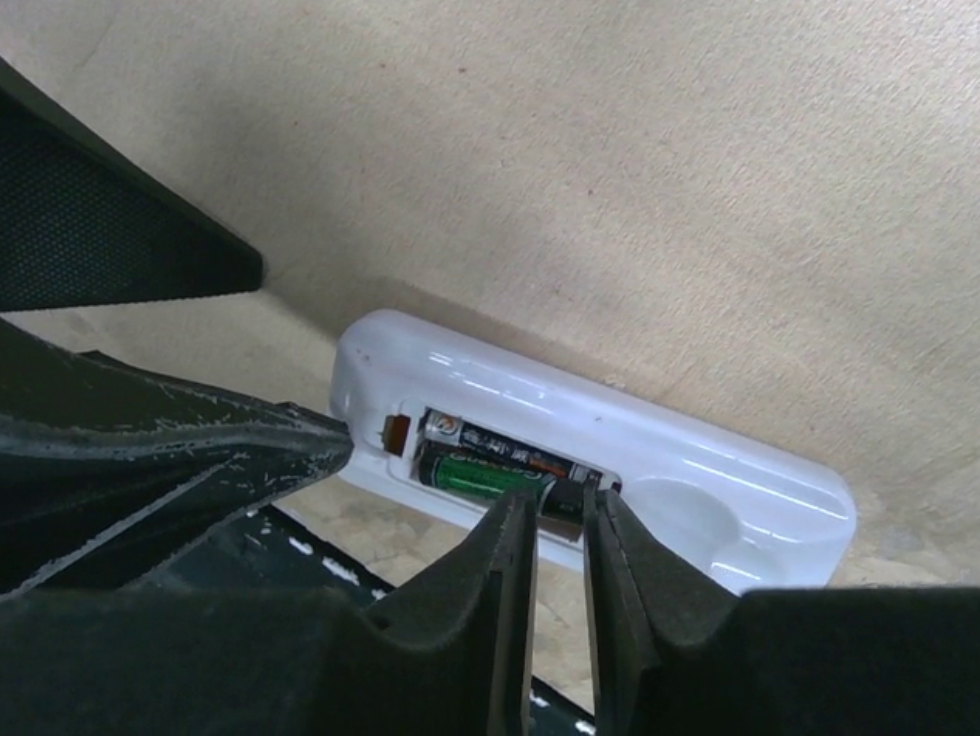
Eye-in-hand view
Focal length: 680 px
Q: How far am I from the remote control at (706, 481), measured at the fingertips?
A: 34 mm.
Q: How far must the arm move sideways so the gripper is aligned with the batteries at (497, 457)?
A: Left by 15 mm.
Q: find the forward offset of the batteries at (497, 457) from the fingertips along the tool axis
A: 14 mm.
